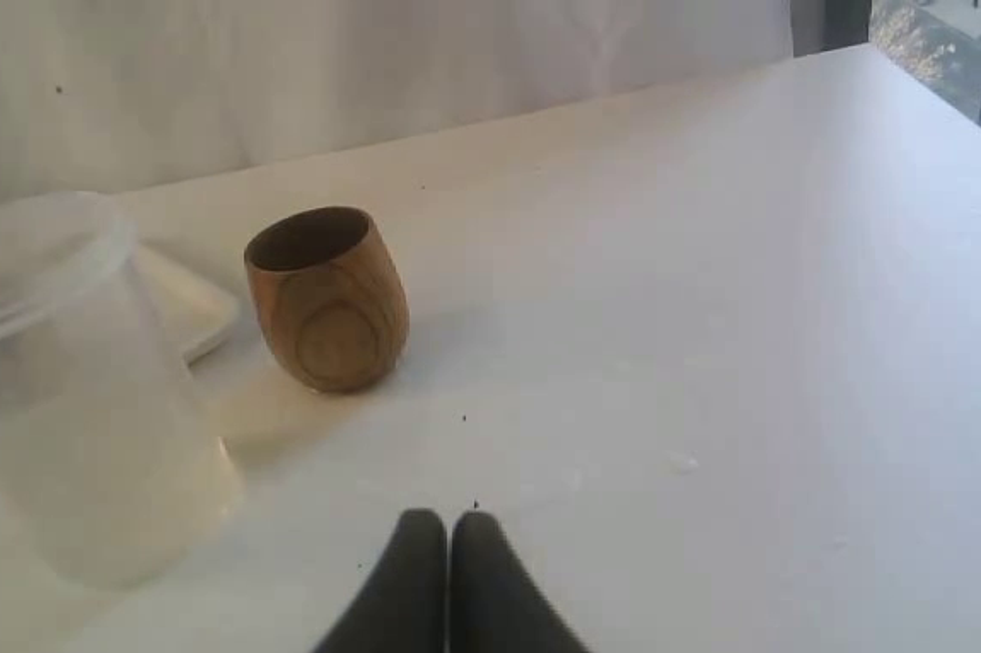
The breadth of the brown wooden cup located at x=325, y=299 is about 7.9 cm.
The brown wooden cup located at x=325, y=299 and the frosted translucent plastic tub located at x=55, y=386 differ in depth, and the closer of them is the frosted translucent plastic tub.
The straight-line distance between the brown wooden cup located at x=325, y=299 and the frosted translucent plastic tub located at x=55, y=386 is 13.9 cm.
